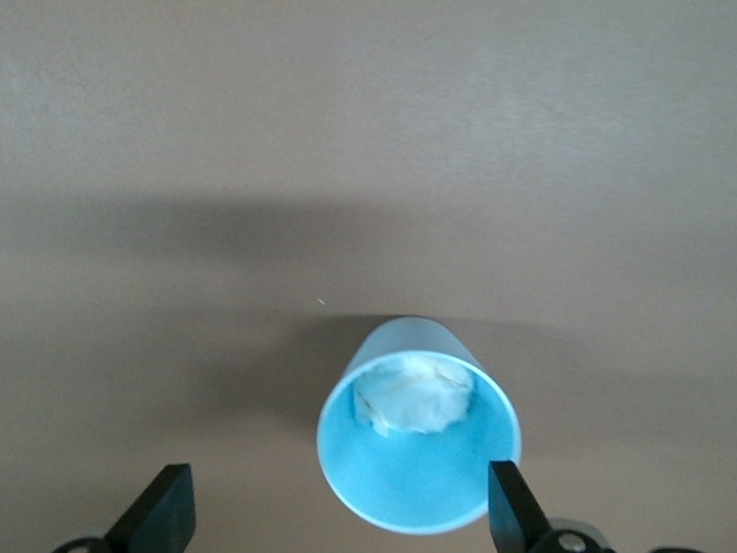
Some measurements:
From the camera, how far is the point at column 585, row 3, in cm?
22.4 centimetres.

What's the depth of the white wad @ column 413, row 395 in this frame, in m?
0.242 metres.

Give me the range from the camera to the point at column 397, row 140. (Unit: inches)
9.5 inches.

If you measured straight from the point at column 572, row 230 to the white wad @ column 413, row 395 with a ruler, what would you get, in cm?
11.2 centimetres.

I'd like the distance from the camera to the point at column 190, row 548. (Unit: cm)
29.6 centimetres.

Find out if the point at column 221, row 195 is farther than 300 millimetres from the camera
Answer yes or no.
No.

